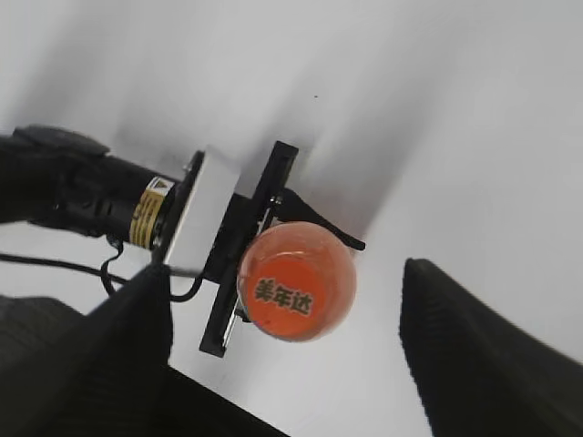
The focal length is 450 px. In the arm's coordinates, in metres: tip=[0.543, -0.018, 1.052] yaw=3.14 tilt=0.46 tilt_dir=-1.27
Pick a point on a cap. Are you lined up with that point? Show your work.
Cap: at (289, 295)
Spot straight below the gripper: (305, 271)
Gap right in the image ≈ -0.005 m
Gap up in the image ≈ -0.009 m
Image right, in the arm's axes = (cos(yaw), sin(yaw)) = (cos(3.14), sin(3.14)) = (-1.000, 0.002)
Image up, in the arm's axes = (-sin(yaw), cos(yaw)) = (-0.002, -1.000)
Move = gap right × image right + gap up × image up = -0.005 × (-1.000, 0.002) + (-0.009) × (-0.002, -1.000) = (0.005, 0.009) m
Goal = tip + move = (0.543, -0.018) + (0.005, 0.009) = (0.548, -0.009) m
Length of the move = √(0.005² + 0.009²) = 0.010 m
Lined up (within 0.02 m)? 0.010 < 0.02, so yes
